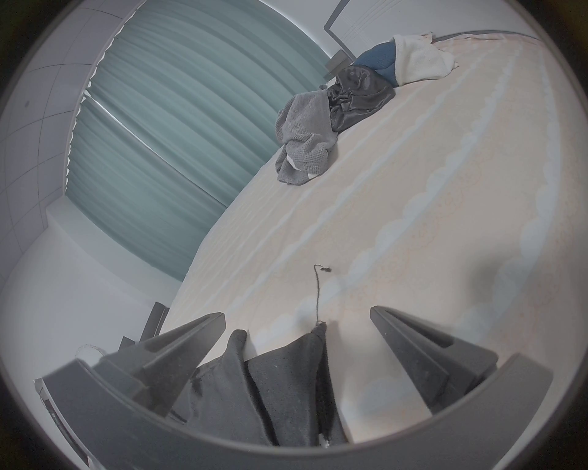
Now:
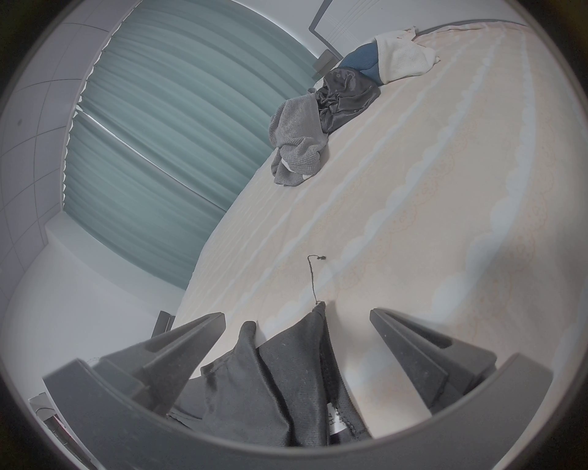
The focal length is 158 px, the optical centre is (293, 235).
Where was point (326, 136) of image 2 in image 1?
[336, 135]
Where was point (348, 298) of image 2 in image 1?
[353, 321]
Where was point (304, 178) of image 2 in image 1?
[310, 177]
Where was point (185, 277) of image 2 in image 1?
[182, 271]
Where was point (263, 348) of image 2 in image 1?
[252, 364]
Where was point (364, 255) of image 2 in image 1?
[375, 271]
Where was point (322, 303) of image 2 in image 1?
[323, 324]
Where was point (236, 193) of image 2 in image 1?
[238, 189]
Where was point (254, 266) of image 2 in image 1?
[249, 269]
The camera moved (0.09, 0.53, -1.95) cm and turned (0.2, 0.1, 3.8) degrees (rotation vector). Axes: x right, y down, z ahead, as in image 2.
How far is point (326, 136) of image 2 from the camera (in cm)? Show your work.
In image 1: (336, 135)
Lens distortion: too large to triangulate
Estimated depth: about 32.0 cm
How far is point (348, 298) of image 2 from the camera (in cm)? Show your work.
In image 1: (353, 321)
Lens distortion: too large to triangulate
Estimated depth: about 10.9 cm
